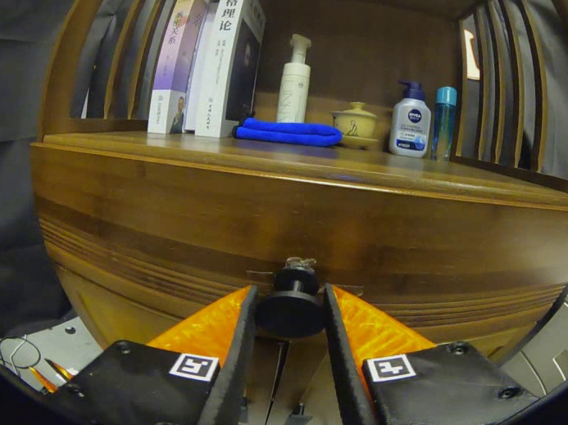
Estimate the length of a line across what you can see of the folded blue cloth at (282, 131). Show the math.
Physical span ≈ 13.3 cm
Edge pixels: (237, 128), (342, 137)
Span in the image = sqrt((342 - 237)^2 + (137 - 128)^2) = 105 px
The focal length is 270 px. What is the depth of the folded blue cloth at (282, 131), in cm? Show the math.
Distance = focal length * physical span / span in the image = 270 * 13.3 / 105 = 34.2 cm
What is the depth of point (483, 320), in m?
0.149
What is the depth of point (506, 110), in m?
0.297
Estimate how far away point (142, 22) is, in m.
0.260
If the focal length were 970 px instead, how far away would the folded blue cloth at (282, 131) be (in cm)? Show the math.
Distance = focal length * physical span / span in the image = 970 * 13.3 / 105 = 122.9 cm
